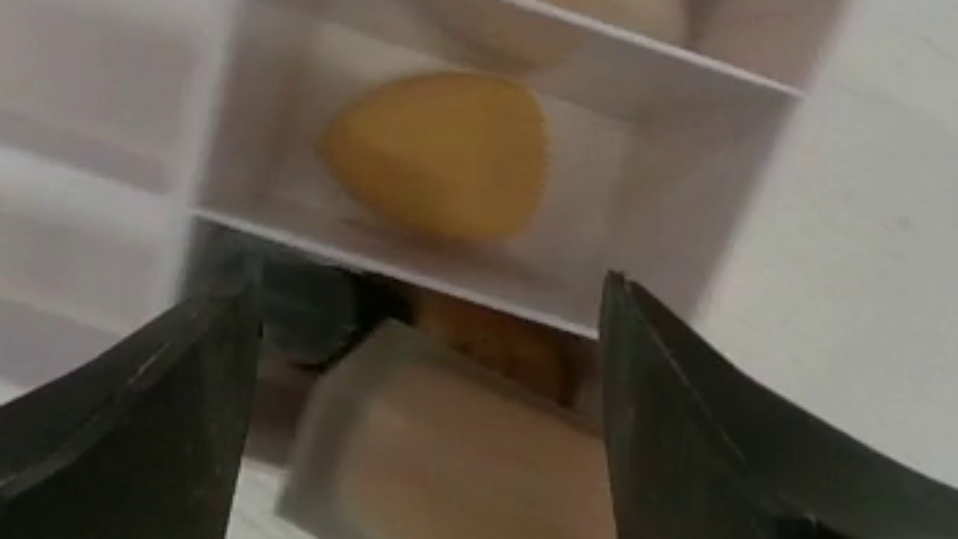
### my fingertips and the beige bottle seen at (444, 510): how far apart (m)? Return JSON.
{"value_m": 0.058}

